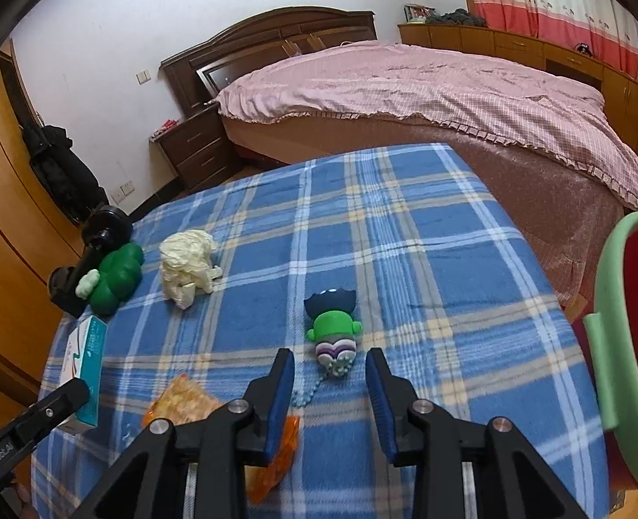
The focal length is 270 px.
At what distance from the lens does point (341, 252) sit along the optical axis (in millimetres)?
196

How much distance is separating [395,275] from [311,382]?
84 millimetres

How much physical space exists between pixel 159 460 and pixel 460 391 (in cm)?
13.0

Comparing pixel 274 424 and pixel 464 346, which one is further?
pixel 464 346

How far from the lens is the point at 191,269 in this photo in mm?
189

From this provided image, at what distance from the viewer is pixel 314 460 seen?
0.347ft

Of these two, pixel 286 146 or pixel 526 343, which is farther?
pixel 286 146

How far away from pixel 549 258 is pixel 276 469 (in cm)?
68.8

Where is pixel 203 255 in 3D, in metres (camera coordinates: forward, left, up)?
(0.203, 0.092, 0.005)

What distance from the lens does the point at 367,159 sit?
28.4 centimetres

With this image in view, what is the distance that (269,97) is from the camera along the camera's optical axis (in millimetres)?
1130

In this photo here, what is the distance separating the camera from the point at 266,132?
1185 mm

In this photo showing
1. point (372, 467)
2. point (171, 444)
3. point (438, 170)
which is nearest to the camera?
point (171, 444)

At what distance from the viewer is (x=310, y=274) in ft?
0.62

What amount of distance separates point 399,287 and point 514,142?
542mm

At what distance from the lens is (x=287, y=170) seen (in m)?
0.31

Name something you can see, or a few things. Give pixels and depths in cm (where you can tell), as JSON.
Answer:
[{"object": "bed", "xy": [416, 96], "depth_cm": 63.2}, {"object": "small green figure toy", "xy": [334, 330], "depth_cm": 13.3}, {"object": "crumpled paper", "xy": [186, 268], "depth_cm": 18.7}, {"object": "box", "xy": [85, 356]}, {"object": "wrapper", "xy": [182, 400], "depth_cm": 12.4}]

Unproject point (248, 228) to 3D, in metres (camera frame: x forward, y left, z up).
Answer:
(0.249, 0.066, 0.030)
